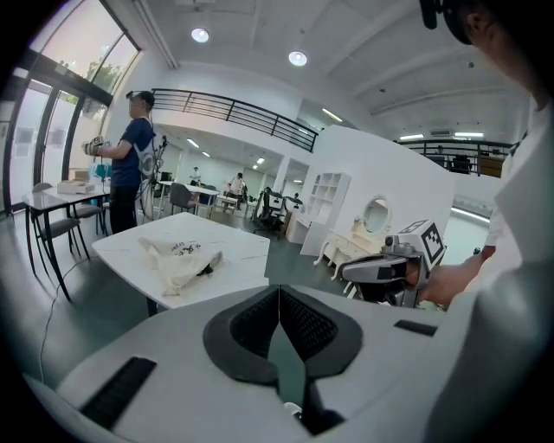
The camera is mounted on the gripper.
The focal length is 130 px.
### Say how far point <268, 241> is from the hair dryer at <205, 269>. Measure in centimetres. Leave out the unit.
52

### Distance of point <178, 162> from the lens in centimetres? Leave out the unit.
502

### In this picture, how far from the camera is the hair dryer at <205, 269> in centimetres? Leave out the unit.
41

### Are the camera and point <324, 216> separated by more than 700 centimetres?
Nope

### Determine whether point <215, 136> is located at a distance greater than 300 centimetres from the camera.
Yep

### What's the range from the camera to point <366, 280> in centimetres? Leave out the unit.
17

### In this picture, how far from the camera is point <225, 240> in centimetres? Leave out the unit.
73

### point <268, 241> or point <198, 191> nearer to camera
point <268, 241>

